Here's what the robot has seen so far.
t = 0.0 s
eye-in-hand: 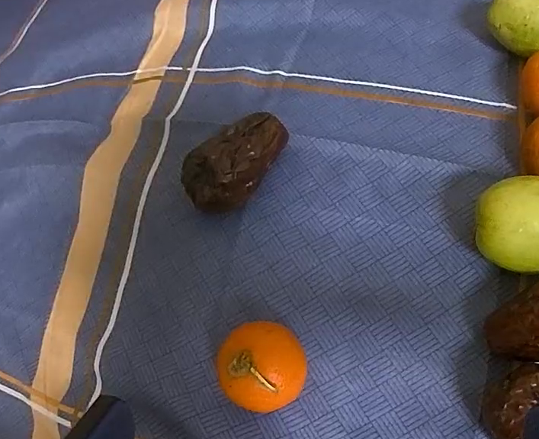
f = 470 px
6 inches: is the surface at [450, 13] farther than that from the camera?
yes

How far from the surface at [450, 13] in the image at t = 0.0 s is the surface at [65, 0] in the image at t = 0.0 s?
~13.6 inches

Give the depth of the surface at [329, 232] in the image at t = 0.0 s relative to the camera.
~8.2 inches

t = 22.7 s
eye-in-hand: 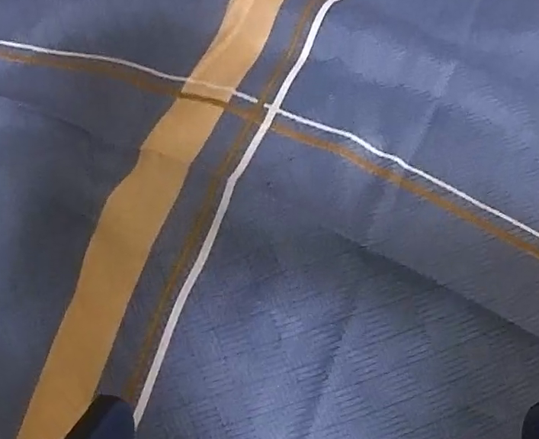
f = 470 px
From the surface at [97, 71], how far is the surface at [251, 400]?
~6.8 inches

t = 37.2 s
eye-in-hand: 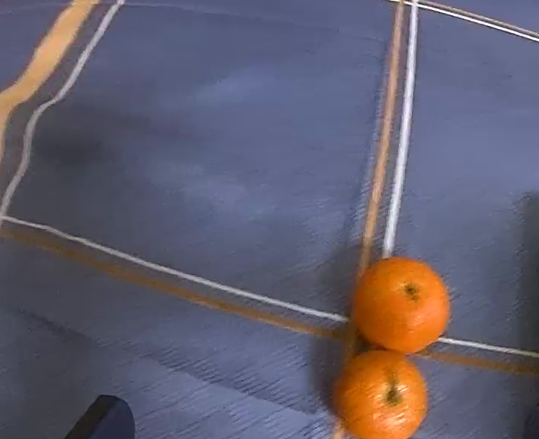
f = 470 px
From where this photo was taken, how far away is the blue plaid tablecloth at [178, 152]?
~9.3 inches

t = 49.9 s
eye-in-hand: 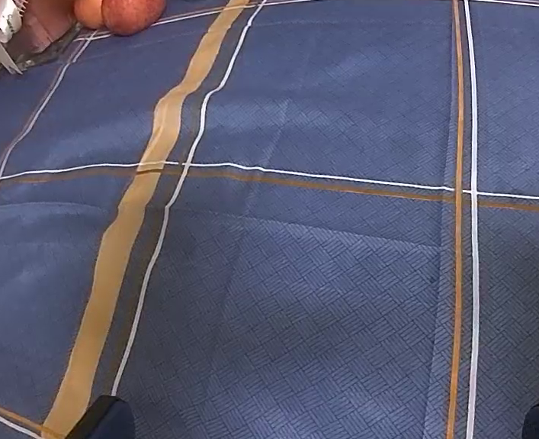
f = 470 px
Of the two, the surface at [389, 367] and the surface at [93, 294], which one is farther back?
the surface at [93, 294]

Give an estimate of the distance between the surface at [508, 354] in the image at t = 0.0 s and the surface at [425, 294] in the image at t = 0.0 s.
~1.7 inches

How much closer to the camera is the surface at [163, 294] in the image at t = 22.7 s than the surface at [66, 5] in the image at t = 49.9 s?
13.8 inches

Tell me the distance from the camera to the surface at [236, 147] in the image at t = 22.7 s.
~7.6 inches

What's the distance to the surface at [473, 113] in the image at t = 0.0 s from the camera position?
~8.3 inches

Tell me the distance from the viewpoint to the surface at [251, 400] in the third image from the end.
~6.1 inches

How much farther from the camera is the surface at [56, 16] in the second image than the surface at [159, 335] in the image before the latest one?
1.9 inches

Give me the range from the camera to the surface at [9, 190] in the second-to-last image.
~9.1 inches

